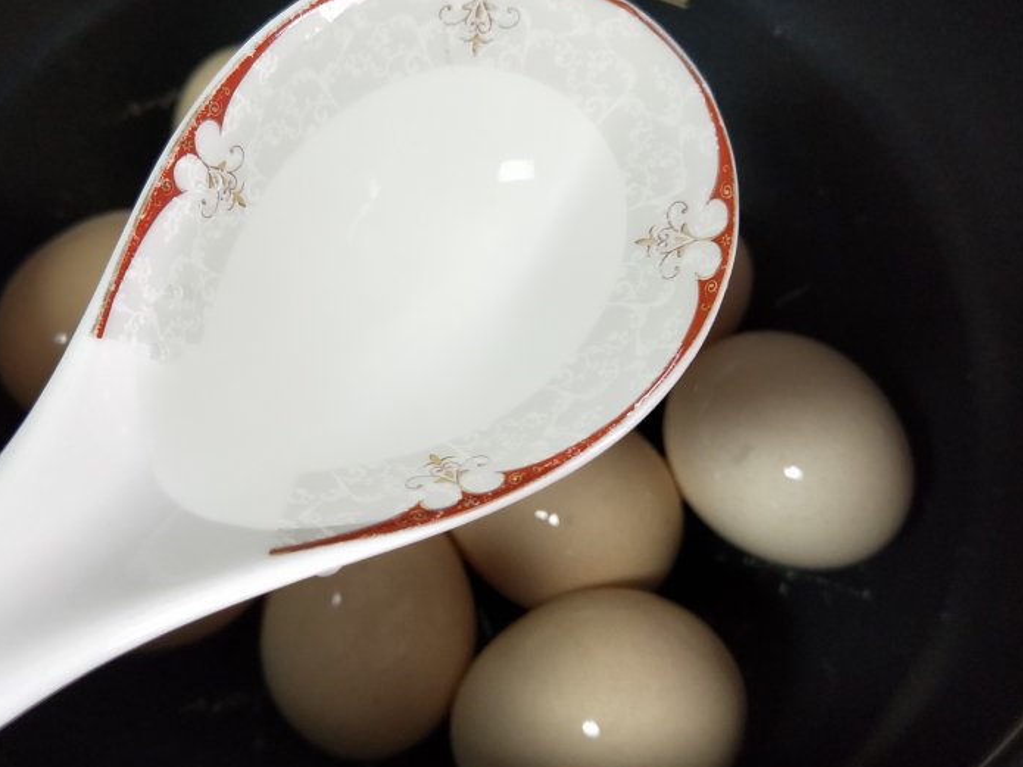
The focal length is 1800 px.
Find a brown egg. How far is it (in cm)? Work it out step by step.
Position in the image: (598, 716)
Edge pixels: (454, 748), (742, 686)
Size in the image = √((742 − 454)² + (748 − 686)²) = 295 px
Physical size ≈ 5.3 cm
Depth = focal length × physical size ÷ size in the image = 1800 × 5.3 ÷ 295 = 32.3 cm
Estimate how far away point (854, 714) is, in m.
0.34
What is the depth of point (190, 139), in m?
0.32
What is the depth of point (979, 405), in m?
0.35
